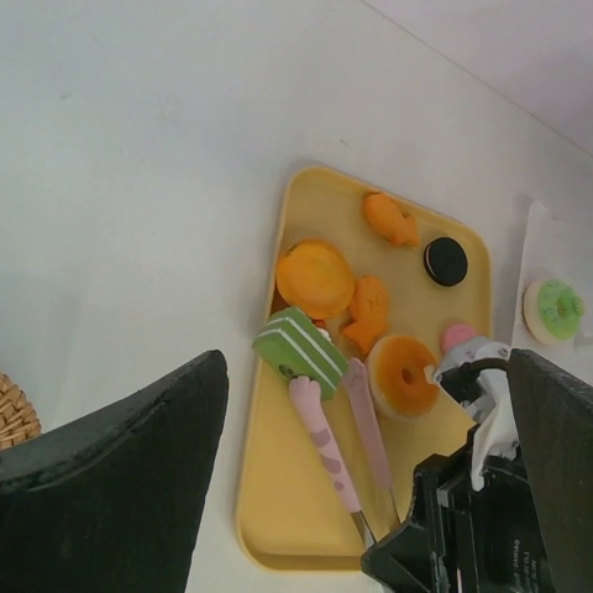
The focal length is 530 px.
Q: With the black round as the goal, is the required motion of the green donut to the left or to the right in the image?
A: left
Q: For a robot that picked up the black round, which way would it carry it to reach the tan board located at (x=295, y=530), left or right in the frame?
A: left
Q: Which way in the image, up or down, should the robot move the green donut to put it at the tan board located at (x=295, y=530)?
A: down
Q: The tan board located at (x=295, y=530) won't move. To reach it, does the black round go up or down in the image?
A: down
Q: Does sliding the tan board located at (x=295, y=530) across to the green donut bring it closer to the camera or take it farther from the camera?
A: farther
